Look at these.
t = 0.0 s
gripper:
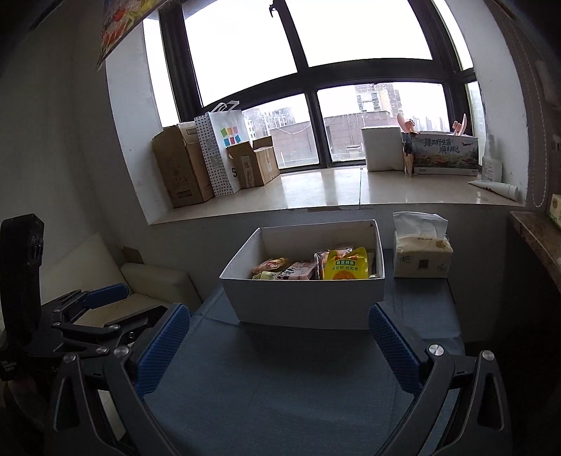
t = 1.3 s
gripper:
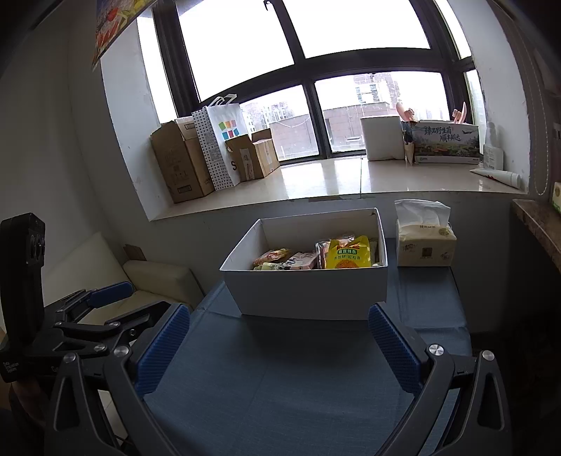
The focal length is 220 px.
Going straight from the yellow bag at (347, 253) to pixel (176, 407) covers 16.3 inches.
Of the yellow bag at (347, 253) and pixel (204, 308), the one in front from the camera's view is the yellow bag at (347, 253).
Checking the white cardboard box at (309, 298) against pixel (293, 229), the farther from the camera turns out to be pixel (293, 229).
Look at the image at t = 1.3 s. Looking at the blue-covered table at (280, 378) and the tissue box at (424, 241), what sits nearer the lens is the blue-covered table.
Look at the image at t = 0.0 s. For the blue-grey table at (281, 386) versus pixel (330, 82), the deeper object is pixel (330, 82).
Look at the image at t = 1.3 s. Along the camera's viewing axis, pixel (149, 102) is 32.0 inches out.
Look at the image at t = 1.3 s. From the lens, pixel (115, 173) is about 32.2 inches away.
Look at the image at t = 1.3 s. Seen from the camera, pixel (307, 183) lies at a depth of 26.8 inches.
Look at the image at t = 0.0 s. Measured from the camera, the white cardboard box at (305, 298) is 13.4 inches away.
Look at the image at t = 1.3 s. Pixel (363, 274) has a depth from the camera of 11.4 inches.
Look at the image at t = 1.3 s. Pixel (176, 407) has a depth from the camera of 10.2 inches.
